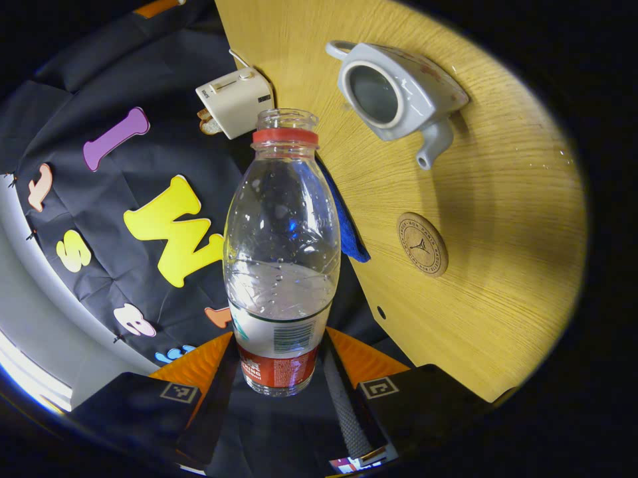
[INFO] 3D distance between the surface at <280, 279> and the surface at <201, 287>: 0.698 m
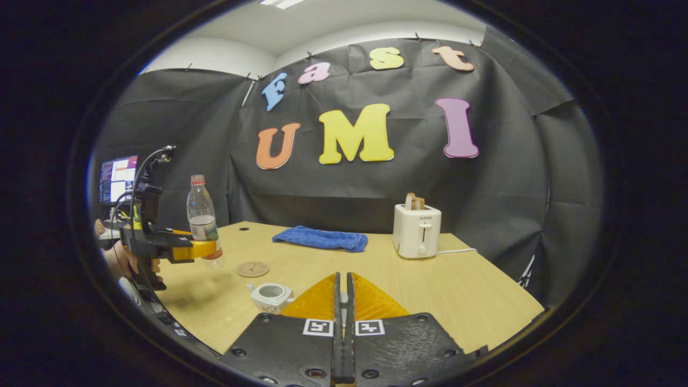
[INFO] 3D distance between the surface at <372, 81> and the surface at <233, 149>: 1.061 m
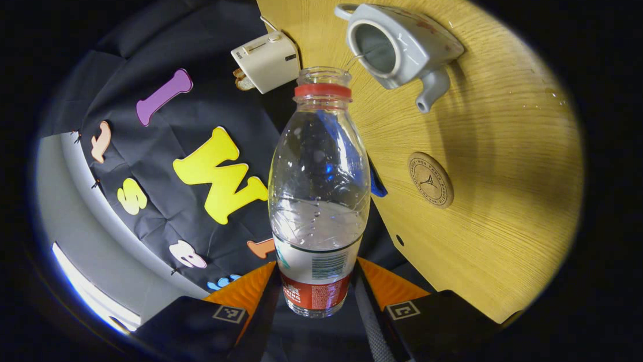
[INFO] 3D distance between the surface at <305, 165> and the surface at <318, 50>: 0.353 m
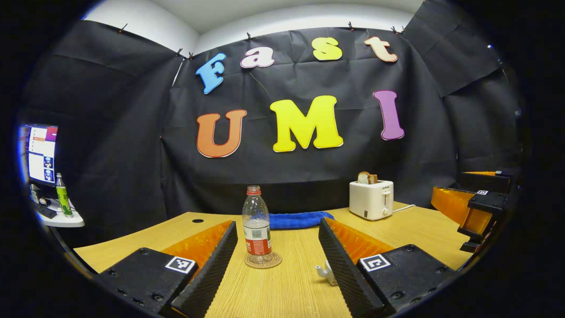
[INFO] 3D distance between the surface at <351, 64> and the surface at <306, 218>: 0.959 m
